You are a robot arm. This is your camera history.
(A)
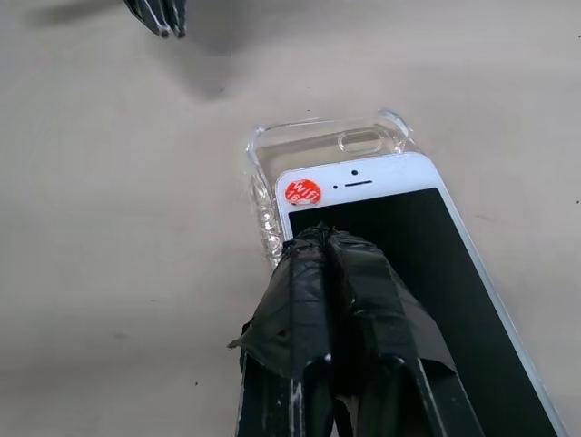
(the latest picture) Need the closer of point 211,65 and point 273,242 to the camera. Point 273,242
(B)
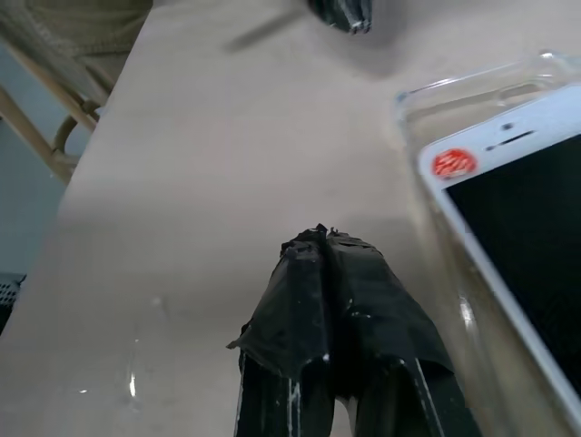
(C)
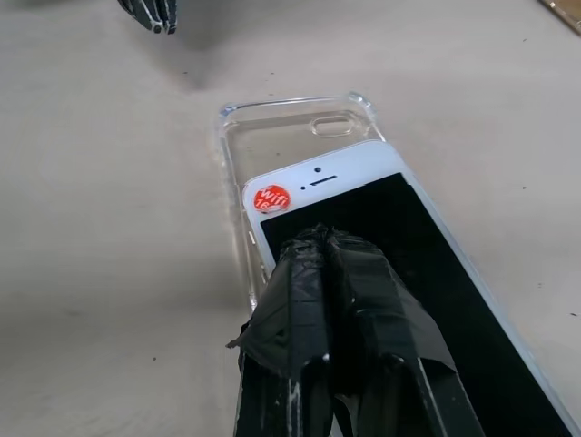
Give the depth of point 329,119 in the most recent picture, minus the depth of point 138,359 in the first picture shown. 0.039 metres
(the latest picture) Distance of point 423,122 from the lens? 0.128 metres
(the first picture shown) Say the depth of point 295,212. 0.102 metres
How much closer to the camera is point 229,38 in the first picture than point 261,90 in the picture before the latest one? 0.028 metres
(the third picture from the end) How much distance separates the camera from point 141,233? 0.103 metres
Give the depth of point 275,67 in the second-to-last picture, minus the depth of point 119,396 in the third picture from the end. 0.083 metres
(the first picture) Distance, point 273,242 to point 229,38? 0.081 metres
